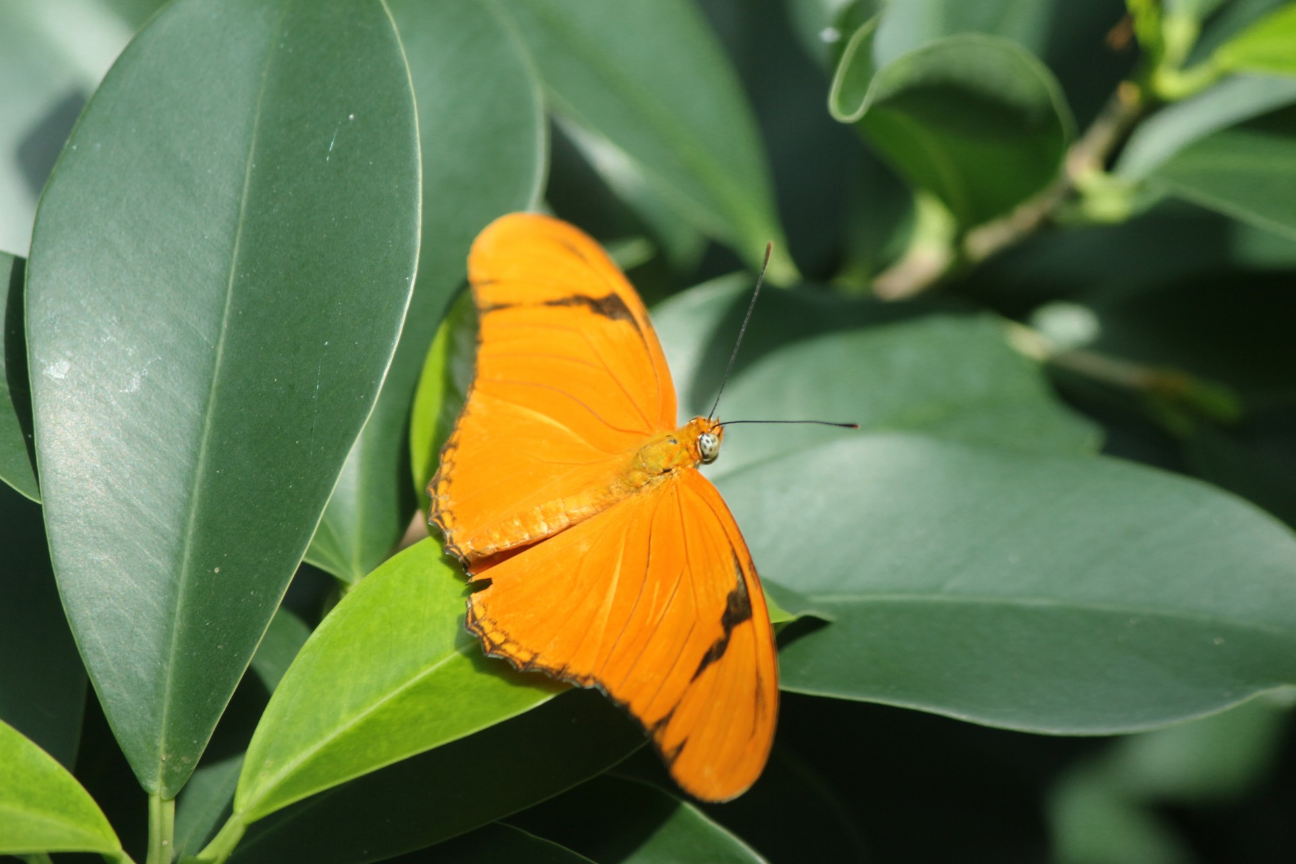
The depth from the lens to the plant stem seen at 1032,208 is twenty-one centimetres.
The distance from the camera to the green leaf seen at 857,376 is twenty centimetres.
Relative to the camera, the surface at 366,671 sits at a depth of fourteen centimetres.
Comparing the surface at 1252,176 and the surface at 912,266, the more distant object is the surface at 912,266.
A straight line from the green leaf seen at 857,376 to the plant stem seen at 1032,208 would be four centimetres long.
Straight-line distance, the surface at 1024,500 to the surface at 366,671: nine centimetres.
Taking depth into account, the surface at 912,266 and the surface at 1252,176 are seven centimetres apart.
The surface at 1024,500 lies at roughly seventeen centimetres from the camera.
